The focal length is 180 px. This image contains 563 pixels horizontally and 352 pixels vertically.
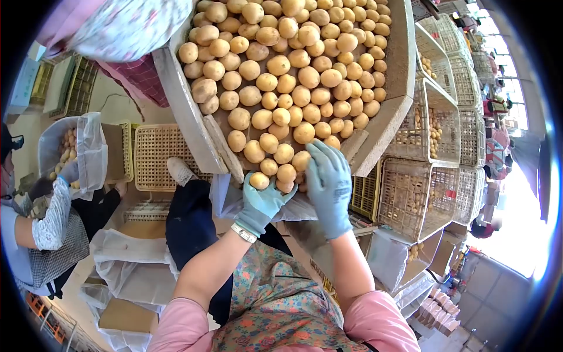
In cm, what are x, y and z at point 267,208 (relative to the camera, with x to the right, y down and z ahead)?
(-1.9, 6.7, 43.2)

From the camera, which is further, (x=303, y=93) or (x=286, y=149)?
(x=286, y=149)

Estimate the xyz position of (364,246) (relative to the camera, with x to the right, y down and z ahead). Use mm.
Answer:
(460, 340, 808)

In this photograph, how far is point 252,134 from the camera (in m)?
0.424

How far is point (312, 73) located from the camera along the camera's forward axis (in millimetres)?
343

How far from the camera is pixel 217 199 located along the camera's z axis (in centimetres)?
52.6

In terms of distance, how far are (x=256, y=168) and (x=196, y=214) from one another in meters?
0.206

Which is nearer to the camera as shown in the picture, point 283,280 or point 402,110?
point 402,110

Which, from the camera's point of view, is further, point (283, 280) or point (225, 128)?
point (283, 280)

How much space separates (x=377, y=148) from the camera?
0.373m

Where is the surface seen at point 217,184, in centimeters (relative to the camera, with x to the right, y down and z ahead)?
(-16.9, 1.2, 51.8)

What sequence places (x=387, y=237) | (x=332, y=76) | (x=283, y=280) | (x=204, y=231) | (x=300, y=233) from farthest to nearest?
(x=300, y=233) > (x=387, y=237) > (x=283, y=280) > (x=204, y=231) > (x=332, y=76)

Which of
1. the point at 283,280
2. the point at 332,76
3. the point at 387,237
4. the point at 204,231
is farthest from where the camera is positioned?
the point at 387,237

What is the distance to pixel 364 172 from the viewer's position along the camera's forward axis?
38.9 cm

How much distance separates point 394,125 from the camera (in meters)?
0.363

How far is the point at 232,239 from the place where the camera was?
381 mm

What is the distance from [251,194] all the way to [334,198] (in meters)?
0.200

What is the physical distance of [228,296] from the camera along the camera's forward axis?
0.404m

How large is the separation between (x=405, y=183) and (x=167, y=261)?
104.6cm

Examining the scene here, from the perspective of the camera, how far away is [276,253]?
78.6 cm

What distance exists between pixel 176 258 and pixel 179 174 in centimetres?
52.0

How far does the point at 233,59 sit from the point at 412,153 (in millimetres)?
742

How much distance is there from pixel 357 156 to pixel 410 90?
0.824 ft
